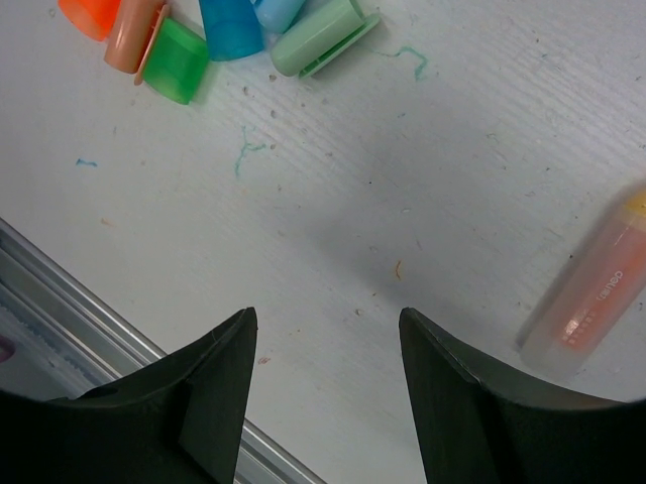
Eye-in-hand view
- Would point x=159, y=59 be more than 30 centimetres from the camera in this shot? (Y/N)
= N
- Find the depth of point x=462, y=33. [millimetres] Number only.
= 155
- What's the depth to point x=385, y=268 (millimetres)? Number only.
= 195
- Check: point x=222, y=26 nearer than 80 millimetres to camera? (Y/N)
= N
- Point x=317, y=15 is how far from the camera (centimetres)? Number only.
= 15.1
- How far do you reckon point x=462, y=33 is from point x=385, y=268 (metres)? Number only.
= 0.106
